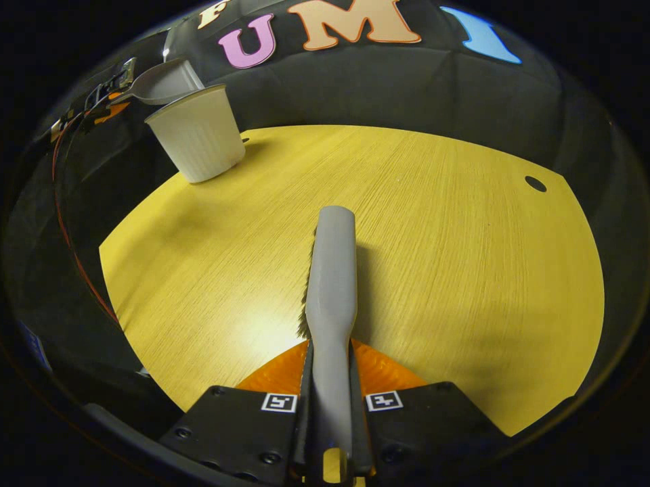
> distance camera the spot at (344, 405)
7.2 centimeters
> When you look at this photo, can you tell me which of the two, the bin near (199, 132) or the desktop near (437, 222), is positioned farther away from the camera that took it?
The bin
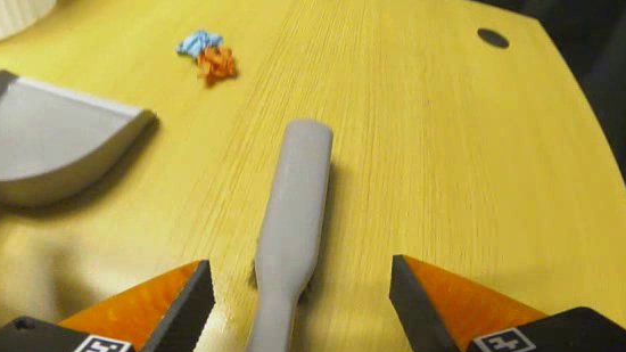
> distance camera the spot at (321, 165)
22.0 centimeters
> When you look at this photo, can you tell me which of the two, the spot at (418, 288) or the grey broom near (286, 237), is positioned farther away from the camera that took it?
The grey broom near (286, 237)
